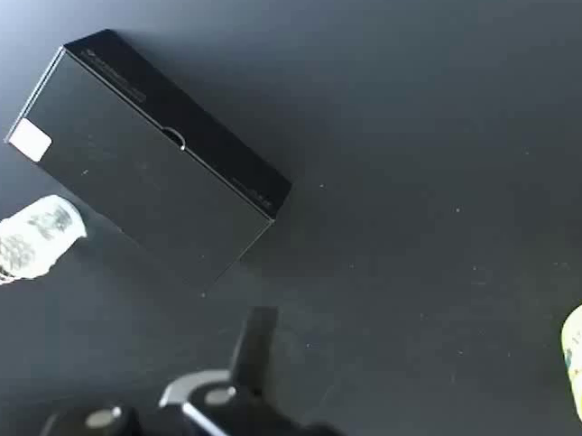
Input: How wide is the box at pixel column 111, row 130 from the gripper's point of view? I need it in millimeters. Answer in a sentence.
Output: From the image, the width of the box at pixel column 111, row 130 is estimated at 120 mm.
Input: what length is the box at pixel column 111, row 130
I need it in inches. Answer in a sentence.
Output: Measured along its longest side, the box at pixel column 111, row 130 is about 7.8 in.
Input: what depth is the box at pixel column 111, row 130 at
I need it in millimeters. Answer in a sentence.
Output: From where the picture was taken, the box at pixel column 111, row 130 is about 505 mm away.
